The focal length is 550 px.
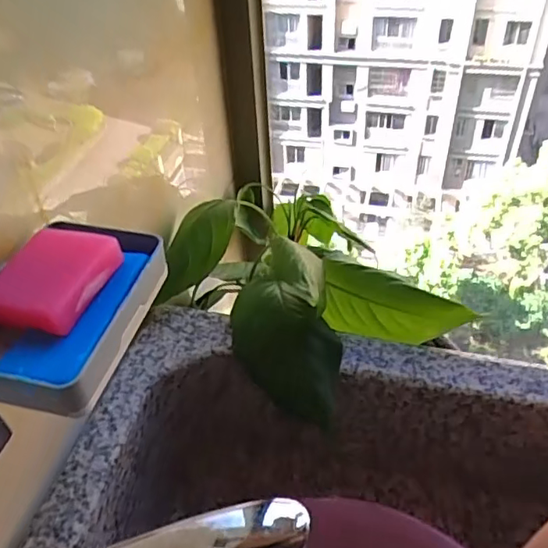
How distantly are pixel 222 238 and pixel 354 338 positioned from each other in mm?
168

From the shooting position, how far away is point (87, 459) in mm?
439

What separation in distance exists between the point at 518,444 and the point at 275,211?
45.2 cm

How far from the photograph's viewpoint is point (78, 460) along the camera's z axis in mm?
438

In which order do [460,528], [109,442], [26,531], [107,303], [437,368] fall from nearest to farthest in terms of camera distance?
[107,303], [26,531], [109,442], [437,368], [460,528]

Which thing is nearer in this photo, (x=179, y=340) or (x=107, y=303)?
(x=107, y=303)

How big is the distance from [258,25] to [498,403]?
0.49 m

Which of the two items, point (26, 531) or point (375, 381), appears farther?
point (375, 381)

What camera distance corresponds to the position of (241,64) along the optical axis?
696mm

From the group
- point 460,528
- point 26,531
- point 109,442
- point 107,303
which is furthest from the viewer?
point 460,528

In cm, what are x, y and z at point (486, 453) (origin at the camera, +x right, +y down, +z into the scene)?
(20.2, 17.0, 52.8)

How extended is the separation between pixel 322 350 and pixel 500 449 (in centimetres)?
19.4

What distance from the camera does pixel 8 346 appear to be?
0.32 m

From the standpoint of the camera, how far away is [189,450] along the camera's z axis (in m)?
0.58

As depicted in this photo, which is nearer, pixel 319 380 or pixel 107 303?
pixel 107 303

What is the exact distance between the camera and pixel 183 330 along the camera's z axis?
53.8 cm

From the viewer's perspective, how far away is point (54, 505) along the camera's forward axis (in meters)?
0.41

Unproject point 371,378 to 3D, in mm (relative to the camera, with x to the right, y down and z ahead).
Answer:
(88, 94, 500)

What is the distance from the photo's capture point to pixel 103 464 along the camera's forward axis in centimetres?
43.6

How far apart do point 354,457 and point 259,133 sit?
0.43m

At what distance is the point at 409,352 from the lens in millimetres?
510

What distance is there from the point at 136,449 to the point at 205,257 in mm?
200

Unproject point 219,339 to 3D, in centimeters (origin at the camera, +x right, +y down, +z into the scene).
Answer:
(-5.2, 6.2, 52.7)
